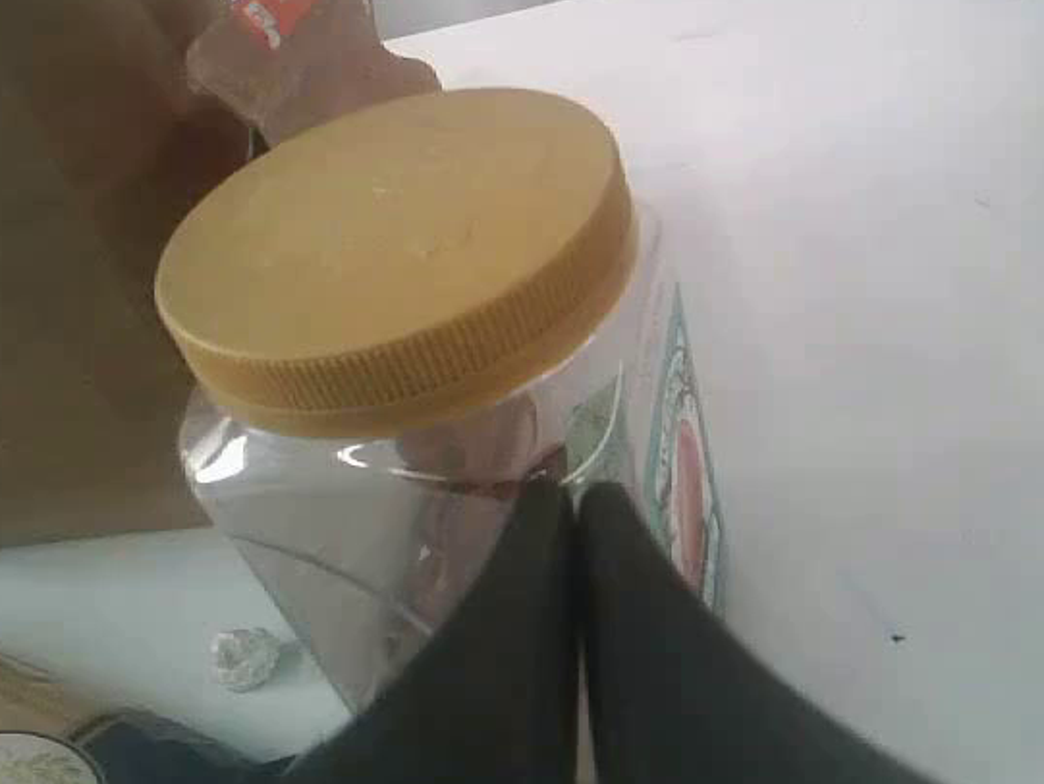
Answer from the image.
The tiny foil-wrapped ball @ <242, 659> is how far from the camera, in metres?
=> The camera is 0.315 metres from the tiny foil-wrapped ball @ <242, 659>.
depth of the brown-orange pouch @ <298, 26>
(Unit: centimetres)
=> Looks like 26.9 centimetres.
